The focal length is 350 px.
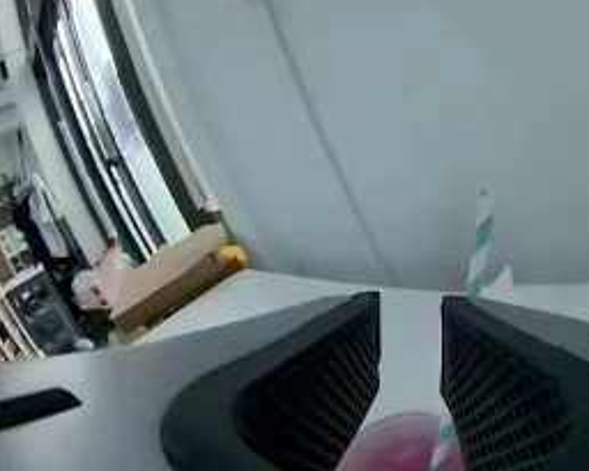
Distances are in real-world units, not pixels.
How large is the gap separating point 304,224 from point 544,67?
18.94 inches

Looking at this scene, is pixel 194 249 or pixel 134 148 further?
pixel 134 148

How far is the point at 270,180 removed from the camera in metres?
0.65

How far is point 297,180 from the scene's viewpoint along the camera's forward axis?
59.9cm

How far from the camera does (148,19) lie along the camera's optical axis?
65.2cm

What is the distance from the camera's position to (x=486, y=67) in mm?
285

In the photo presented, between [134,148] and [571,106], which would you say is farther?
[134,148]

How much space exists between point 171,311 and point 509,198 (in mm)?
680

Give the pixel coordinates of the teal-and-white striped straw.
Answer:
(482, 235)

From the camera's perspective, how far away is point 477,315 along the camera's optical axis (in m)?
0.09

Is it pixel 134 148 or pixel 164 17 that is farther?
pixel 134 148

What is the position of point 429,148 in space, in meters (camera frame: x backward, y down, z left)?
(-0.392, -0.102, -0.161)

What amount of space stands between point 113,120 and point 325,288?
6.697 ft

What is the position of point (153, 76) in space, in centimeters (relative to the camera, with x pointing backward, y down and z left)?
(-153.1, -68.3, 69.1)

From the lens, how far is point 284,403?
81 millimetres

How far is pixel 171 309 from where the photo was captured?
77.0 cm

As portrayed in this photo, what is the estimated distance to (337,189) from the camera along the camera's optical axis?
547mm

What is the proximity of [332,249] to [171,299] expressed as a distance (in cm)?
36.5
